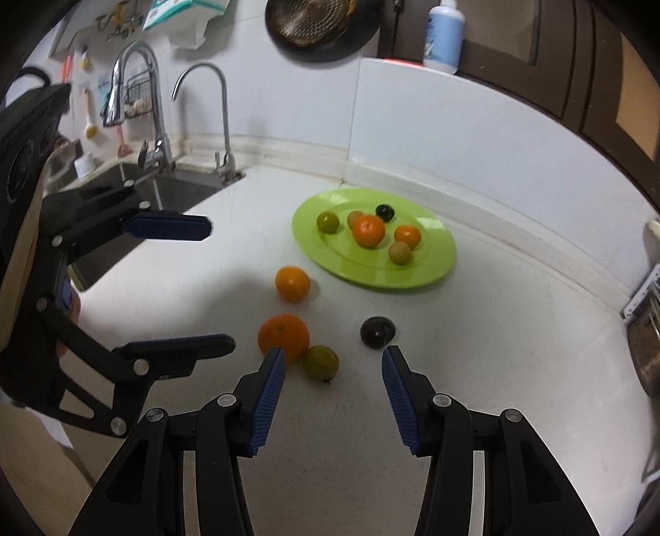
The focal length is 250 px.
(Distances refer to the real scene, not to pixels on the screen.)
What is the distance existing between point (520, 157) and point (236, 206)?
0.46 m

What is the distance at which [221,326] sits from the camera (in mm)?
219

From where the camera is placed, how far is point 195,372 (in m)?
0.18

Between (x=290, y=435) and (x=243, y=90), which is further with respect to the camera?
(x=243, y=90)

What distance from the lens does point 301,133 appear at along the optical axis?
0.44 metres

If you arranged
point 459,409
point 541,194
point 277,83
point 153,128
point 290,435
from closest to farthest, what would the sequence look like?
point 459,409, point 290,435, point 541,194, point 277,83, point 153,128

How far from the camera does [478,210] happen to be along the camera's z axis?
36.9 cm

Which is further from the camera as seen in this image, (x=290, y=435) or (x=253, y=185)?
(x=253, y=185)

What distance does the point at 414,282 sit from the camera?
255 millimetres

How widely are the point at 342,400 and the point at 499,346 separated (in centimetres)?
17.9

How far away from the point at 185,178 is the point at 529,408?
73.1 centimetres

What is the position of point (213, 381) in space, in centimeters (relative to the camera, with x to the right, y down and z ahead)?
(-9.9, 8.0, 18.2)

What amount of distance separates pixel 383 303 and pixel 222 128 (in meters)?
0.56

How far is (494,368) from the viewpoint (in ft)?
0.69

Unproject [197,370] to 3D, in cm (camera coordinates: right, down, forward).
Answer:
(-11.6, 7.4, 18.6)

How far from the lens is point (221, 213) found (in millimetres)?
352

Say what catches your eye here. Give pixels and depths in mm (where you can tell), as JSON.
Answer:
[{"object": "dark plum", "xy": [378, 332], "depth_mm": 205}, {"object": "lime green plate", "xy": [437, 256], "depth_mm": 297}, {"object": "green fruit", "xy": [321, 362], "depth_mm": 182}, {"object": "soap bottle", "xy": [444, 35]}, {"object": "sink", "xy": [136, 193], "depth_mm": 123}]

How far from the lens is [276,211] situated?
36.3 cm
